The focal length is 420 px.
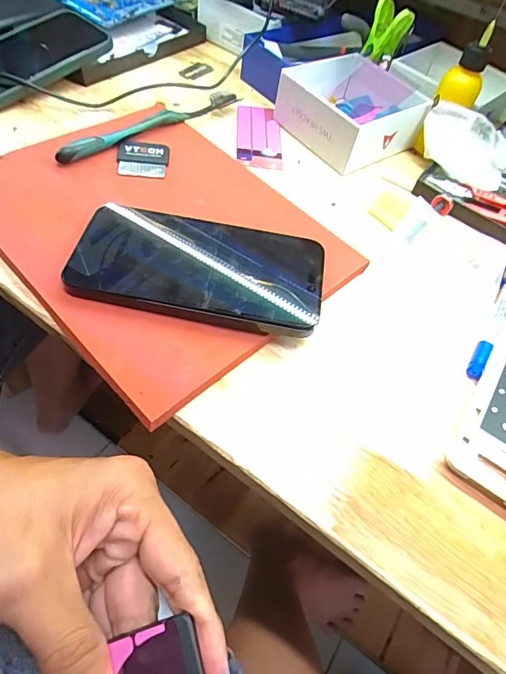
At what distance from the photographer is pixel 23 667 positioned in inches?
11.72

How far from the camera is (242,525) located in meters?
0.724

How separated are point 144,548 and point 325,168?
0.330 metres

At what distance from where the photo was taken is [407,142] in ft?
1.288

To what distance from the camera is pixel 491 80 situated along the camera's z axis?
1.276 feet

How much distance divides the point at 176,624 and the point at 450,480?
0.522 ft

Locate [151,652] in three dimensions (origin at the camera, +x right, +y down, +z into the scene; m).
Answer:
(-0.039, 0.122, 0.163)

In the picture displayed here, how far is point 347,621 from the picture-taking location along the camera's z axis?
654 millimetres

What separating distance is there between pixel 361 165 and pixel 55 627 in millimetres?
383

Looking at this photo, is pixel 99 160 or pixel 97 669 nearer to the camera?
pixel 97 669

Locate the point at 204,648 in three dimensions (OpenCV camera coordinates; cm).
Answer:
(-1.9, 12.0, 16.2)

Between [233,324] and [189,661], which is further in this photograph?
[233,324]

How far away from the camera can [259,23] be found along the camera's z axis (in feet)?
1.359

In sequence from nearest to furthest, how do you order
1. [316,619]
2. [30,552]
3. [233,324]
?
[30,552], [233,324], [316,619]

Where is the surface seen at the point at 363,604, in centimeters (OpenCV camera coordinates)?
(17.5, 42.2, 66.7)

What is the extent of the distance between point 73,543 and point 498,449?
22.5 cm

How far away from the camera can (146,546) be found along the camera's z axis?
0.172 meters

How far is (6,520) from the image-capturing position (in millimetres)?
158

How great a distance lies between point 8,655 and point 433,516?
309 millimetres

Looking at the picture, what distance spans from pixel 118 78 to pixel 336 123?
22.3 cm

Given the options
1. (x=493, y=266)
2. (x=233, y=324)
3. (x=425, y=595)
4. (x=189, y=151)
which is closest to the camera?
(x=425, y=595)

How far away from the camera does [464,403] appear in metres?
0.258

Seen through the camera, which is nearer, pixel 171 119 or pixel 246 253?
pixel 246 253
